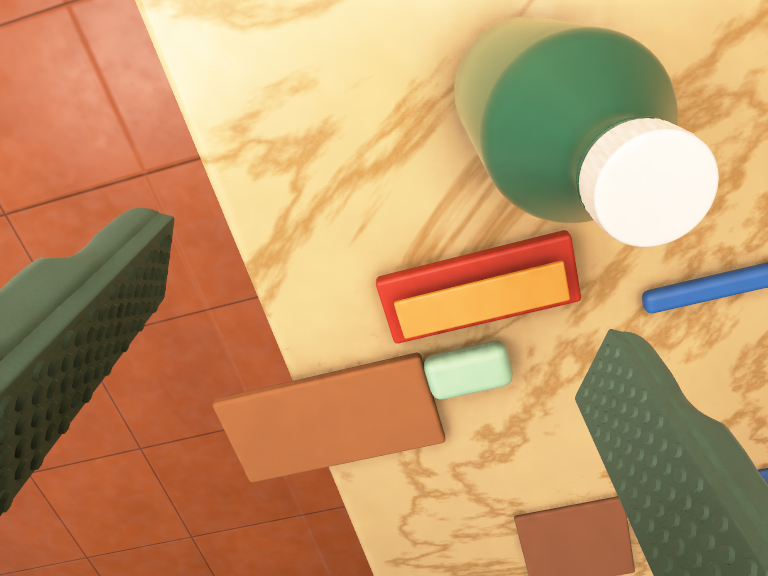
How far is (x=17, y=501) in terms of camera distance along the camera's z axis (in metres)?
1.710

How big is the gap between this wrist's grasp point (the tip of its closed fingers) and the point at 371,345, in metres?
0.291

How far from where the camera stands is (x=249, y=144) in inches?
14.69

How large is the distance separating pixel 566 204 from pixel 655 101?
0.146ft

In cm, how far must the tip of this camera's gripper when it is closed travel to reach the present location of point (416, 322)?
25.1

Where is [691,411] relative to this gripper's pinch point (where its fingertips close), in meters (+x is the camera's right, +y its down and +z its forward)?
(0.059, 0.018, -0.028)

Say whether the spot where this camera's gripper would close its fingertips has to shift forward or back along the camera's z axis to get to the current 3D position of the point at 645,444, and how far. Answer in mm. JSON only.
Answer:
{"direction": "back", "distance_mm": 25}

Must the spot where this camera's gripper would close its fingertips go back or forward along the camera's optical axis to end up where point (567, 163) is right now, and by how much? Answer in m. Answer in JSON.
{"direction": "forward", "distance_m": 0.055}

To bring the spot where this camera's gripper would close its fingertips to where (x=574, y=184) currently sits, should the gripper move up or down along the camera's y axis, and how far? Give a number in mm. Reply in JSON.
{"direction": "up", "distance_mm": 41}

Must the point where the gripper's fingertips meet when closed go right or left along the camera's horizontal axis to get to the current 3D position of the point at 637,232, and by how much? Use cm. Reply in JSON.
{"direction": "right", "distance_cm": 7.1}

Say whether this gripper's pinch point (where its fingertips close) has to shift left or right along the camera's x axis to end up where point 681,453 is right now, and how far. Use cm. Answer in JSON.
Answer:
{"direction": "right", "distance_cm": 5.3}

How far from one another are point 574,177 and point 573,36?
0.190 feet

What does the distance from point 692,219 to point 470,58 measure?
0.181m

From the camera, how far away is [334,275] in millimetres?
411

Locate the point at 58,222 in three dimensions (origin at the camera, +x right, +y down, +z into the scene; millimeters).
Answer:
(-721, -145, 1342)

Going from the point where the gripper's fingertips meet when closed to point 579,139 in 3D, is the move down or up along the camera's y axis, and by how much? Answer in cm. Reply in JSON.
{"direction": "up", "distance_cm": 5.4}

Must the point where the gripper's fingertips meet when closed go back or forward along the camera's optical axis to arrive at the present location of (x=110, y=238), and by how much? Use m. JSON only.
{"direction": "back", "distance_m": 0.028}

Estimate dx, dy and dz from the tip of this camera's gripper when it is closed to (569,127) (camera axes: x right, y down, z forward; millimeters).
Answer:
(60, -59, 55)

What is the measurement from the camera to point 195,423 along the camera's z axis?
62.15 inches

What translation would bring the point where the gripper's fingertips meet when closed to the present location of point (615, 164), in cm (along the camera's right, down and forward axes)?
(6.1, -4.0, 1.7)
